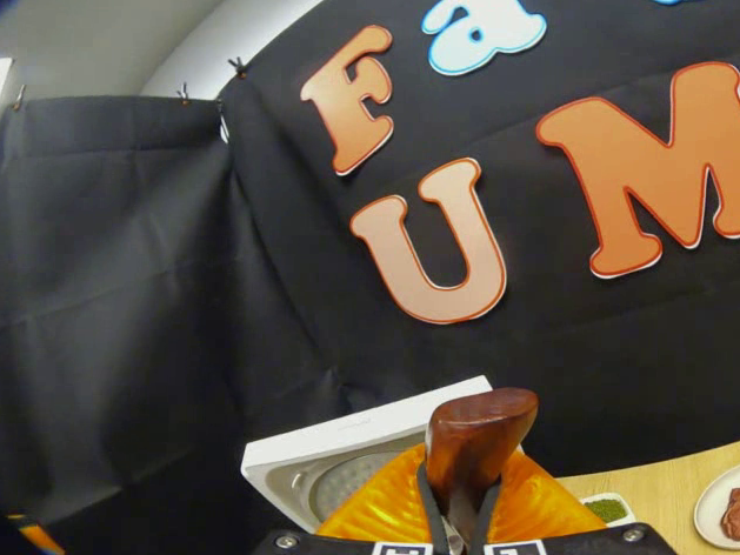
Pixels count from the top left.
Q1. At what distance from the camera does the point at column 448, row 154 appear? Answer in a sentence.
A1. Its depth is about 611 mm.

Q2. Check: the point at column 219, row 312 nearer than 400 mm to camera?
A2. No

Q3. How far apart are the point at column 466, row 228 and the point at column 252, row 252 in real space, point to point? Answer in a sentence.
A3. It's about 542 mm.

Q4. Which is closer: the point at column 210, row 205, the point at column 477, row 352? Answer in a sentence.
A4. It's the point at column 477, row 352.

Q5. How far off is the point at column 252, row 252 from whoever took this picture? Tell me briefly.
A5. 913 mm.

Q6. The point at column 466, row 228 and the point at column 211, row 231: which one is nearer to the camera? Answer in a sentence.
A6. The point at column 466, row 228 is closest.

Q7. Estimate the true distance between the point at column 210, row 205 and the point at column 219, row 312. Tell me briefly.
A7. Somewhere around 310 mm.

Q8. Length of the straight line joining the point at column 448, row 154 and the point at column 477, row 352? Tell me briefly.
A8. 415 mm

